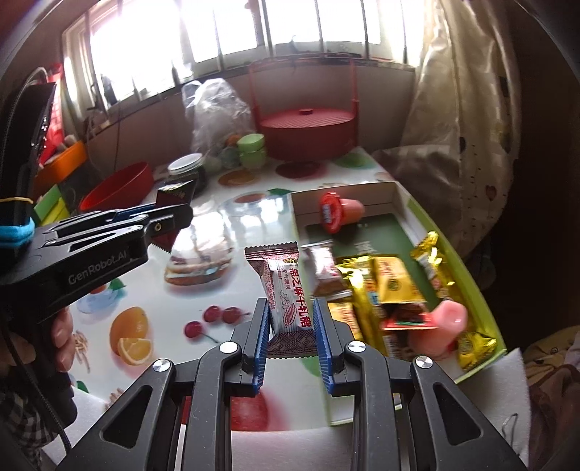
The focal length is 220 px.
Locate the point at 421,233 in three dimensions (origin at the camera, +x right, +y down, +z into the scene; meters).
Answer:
(0.153, -0.015, 0.225)

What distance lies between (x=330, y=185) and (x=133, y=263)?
312mm

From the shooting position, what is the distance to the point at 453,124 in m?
0.438

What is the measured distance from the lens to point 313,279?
19.7 centimetres

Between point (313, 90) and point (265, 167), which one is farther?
point (313, 90)

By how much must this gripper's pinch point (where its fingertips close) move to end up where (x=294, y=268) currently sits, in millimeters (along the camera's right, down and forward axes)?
(2, -23, 0)

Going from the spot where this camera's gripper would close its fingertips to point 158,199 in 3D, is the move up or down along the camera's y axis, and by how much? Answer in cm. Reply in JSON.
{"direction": "up", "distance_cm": 7.3}

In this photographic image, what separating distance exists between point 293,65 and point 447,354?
0.671 m

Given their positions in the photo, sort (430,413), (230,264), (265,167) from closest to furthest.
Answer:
1. (430,413)
2. (230,264)
3. (265,167)

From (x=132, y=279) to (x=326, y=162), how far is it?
39.0 cm

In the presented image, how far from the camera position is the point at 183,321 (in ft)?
0.653

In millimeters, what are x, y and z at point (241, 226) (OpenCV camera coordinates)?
(-64, -26, 295)

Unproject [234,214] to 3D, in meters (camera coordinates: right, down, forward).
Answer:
(-0.081, -0.047, 0.318)

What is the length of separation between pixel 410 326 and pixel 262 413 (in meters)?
0.127

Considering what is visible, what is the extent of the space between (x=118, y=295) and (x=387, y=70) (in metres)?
0.830

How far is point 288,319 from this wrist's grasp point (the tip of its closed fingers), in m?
0.019

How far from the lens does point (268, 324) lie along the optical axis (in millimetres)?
106

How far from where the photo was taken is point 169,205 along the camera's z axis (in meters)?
0.153

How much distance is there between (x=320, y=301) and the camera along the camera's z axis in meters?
0.116

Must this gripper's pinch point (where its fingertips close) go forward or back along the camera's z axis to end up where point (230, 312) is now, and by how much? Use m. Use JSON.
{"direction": "forward", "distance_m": 0.074}

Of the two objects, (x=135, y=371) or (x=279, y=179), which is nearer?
(x=135, y=371)

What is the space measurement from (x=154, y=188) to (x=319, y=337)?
1.714 ft

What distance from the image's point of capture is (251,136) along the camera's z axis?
1.311ft

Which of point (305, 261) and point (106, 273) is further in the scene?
point (305, 261)

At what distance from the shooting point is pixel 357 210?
0.247m

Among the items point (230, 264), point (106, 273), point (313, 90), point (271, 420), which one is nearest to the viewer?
point (106, 273)

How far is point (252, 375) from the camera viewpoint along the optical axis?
0.226ft
